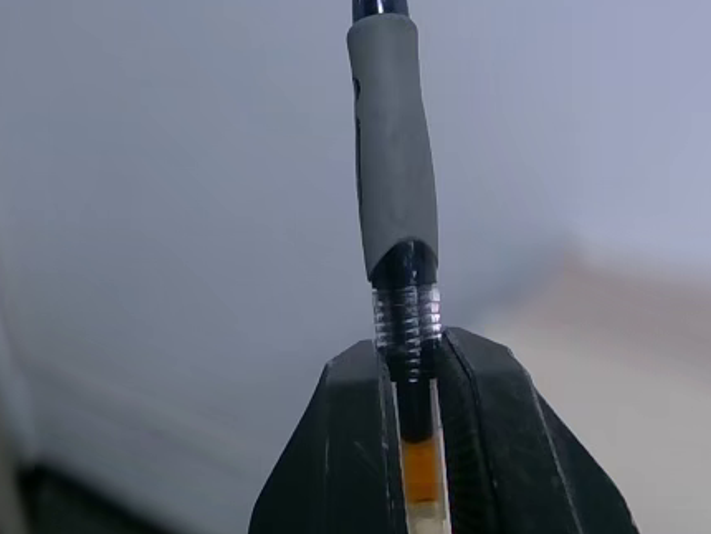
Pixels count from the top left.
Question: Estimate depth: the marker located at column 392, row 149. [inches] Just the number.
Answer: 4.2

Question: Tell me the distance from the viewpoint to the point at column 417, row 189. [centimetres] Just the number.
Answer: 10.5

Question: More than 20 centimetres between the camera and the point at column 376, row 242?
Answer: No

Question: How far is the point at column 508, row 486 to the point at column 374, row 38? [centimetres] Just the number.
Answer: 7.7

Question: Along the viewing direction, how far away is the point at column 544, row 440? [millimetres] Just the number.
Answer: 70

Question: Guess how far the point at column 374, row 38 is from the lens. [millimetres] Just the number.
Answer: 110

